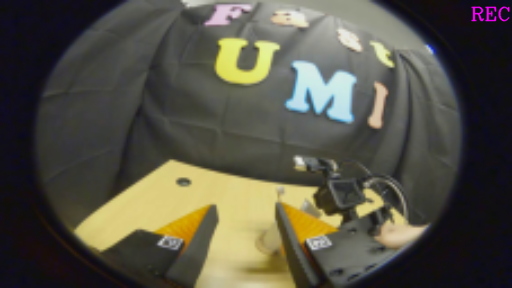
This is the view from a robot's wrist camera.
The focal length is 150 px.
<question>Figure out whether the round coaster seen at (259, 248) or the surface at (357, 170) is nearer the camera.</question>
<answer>the round coaster seen at (259, 248)</answer>
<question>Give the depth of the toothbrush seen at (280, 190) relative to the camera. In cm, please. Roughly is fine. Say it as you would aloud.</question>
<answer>twenty-seven centimetres</answer>
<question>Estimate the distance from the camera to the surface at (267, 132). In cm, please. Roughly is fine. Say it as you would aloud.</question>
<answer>seventy-four centimetres</answer>
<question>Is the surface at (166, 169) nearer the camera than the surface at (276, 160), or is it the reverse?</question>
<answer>the surface at (166, 169)</answer>
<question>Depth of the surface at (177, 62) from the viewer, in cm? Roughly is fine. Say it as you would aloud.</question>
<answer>sixty-eight centimetres</answer>
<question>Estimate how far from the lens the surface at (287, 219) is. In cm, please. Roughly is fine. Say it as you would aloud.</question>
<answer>eleven centimetres</answer>
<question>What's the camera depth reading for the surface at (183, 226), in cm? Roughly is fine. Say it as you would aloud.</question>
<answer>nine centimetres</answer>
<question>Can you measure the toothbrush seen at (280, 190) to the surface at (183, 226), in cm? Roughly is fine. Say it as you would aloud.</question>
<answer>twenty-one centimetres</answer>
